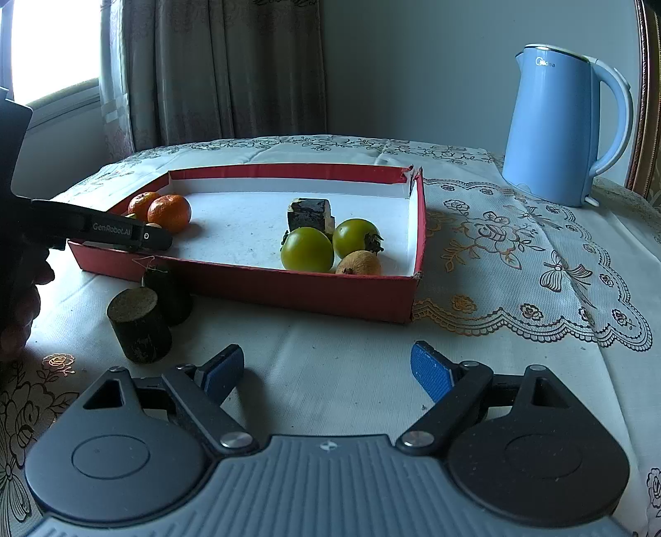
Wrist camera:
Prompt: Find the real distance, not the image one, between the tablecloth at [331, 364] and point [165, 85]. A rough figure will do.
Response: approx. 91 centimetres

